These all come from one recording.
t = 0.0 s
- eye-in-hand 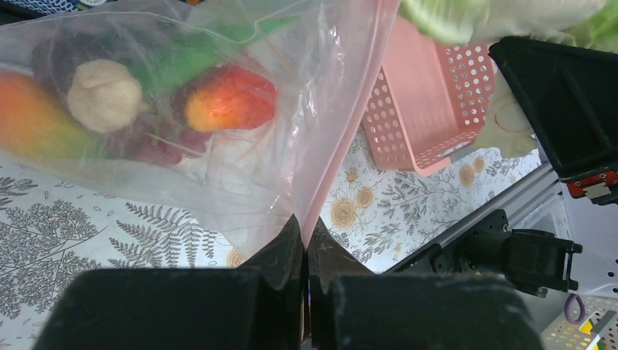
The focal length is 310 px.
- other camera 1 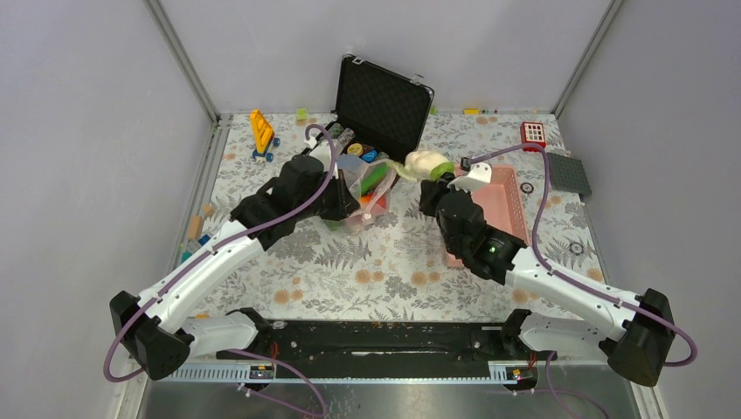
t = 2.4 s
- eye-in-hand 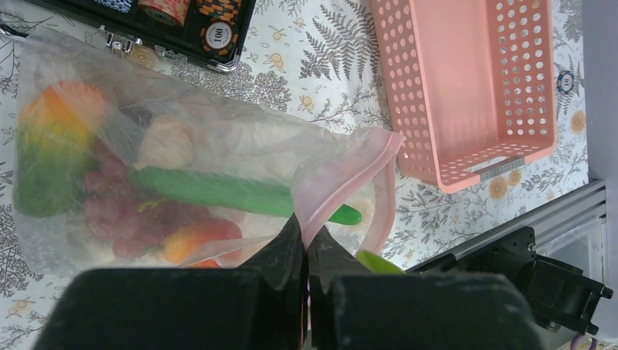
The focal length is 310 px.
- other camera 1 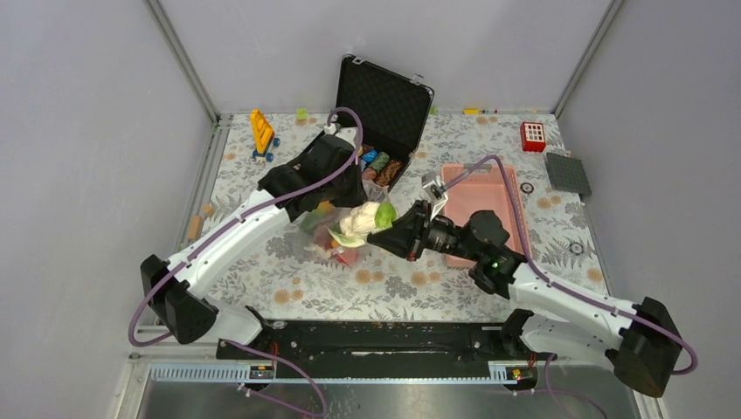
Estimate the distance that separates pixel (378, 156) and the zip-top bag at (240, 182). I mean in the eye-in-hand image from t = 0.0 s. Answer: 20.5 centimetres.
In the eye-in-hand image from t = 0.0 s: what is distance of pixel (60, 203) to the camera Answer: 29.2 centimetres.
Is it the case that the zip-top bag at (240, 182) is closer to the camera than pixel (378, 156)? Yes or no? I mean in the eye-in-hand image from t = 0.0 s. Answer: Yes.
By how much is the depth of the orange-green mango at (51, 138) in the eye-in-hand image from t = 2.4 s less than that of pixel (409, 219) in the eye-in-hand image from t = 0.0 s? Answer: 20.6 centimetres.
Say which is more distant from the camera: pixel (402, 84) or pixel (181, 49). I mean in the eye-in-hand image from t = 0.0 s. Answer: Pixel (402, 84).
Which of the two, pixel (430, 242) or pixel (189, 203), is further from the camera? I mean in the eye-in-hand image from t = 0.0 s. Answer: Pixel (430, 242).
